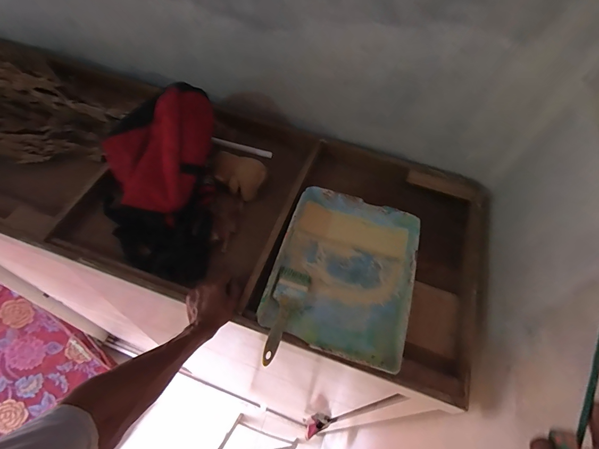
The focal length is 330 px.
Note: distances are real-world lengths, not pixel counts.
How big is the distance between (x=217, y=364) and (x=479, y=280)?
2.050m

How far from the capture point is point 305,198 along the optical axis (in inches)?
30.79

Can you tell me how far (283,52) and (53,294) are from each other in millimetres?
1700

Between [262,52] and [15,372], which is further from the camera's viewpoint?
[15,372]

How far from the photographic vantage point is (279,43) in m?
0.828

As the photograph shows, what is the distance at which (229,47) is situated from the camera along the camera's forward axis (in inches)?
34.48

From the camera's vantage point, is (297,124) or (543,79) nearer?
(543,79)

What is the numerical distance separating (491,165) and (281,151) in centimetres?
58.9

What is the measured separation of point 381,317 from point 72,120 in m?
0.943

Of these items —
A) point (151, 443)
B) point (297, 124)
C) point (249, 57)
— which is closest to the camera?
point (249, 57)

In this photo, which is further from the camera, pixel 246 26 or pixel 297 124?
pixel 297 124

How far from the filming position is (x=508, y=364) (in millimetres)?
568

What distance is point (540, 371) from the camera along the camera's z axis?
0.498 m

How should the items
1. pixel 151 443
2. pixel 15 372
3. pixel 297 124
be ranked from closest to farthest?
1. pixel 297 124
2. pixel 15 372
3. pixel 151 443

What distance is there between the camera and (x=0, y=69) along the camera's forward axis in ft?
2.826

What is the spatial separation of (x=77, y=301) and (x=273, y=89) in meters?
1.606

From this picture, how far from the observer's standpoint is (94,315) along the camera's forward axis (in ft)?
5.998

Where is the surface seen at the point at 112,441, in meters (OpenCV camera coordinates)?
(-0.208, 0.241, 0.372)

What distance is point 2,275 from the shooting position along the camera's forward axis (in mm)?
1578

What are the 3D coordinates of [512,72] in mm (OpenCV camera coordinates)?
(438, -314, 688)

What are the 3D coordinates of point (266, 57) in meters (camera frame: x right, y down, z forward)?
(-0.085, -0.435, 0.869)

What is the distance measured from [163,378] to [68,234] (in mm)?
470

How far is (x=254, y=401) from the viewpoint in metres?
2.232
